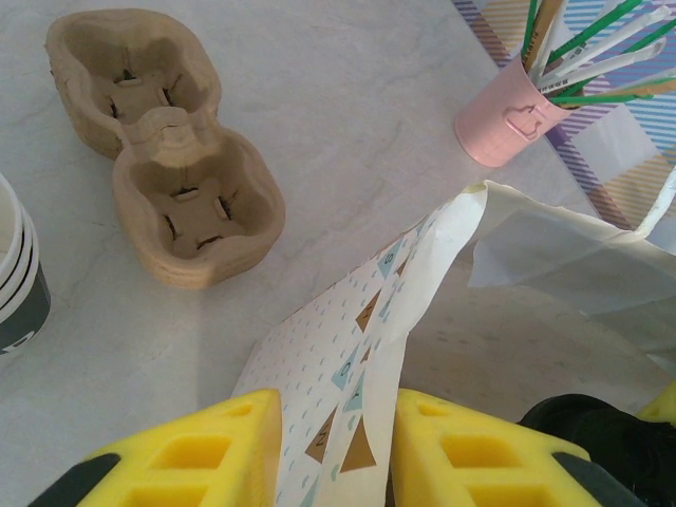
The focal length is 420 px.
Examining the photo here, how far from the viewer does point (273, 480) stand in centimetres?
8.4

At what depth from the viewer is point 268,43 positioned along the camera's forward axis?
1.536 ft

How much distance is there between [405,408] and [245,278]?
0.293 meters

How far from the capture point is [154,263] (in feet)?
0.856

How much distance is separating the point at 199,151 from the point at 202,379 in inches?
6.76

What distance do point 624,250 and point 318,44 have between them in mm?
447

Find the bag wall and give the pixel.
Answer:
(359, 305)

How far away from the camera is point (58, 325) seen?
29.2cm

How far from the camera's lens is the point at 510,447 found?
0.065m

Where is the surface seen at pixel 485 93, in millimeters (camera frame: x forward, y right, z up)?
(495, 184, 194)

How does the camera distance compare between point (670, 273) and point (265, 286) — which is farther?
point (265, 286)

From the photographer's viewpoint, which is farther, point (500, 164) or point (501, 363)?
point (500, 164)

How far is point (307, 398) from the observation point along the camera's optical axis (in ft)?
0.499

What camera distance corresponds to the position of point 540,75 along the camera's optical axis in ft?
1.477

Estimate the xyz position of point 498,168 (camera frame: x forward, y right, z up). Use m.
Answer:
(0.546, 0.219, 0.114)

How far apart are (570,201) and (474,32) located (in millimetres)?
315

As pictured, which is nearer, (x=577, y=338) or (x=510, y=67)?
(x=577, y=338)

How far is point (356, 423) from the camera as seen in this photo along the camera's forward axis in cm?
9.0
